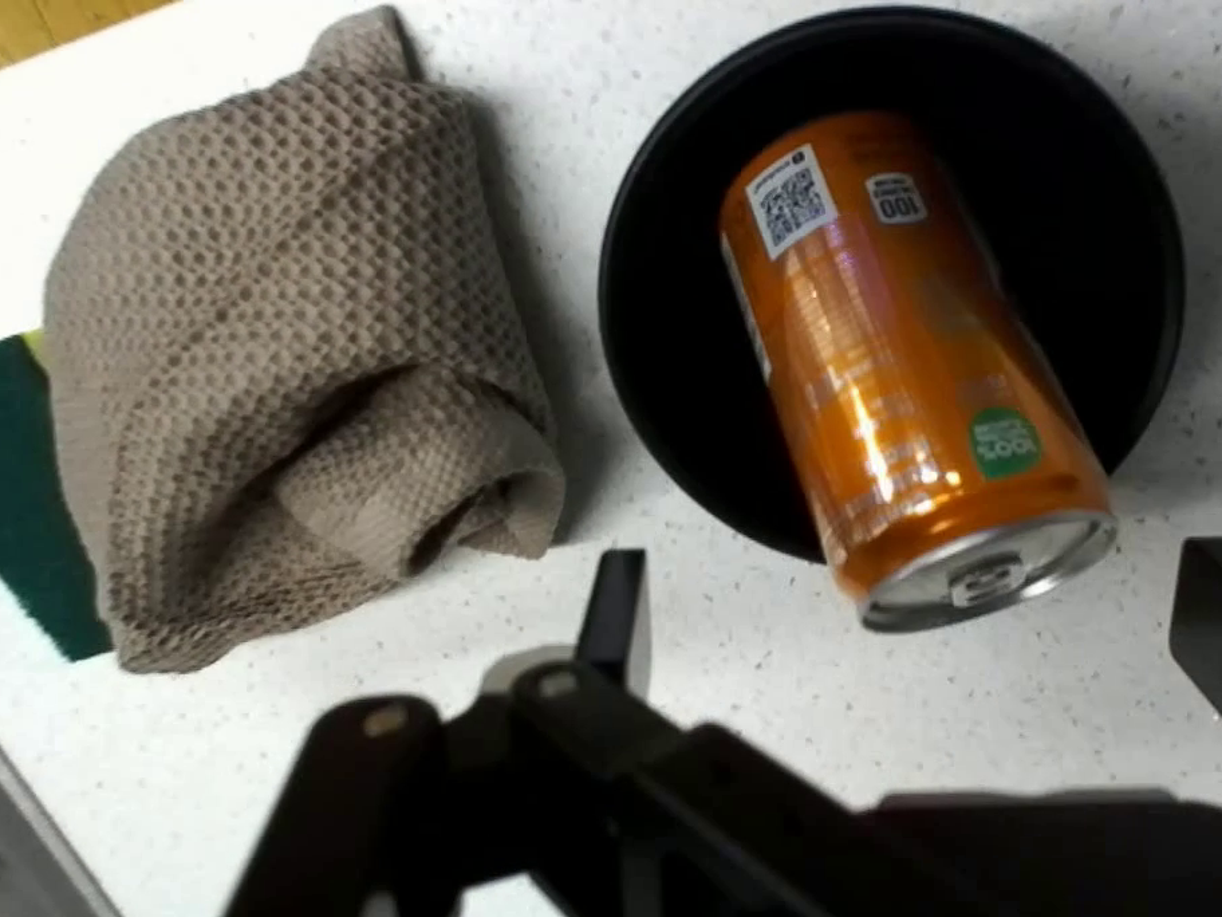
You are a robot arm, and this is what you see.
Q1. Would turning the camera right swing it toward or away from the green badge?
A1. toward

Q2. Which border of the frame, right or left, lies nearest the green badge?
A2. right

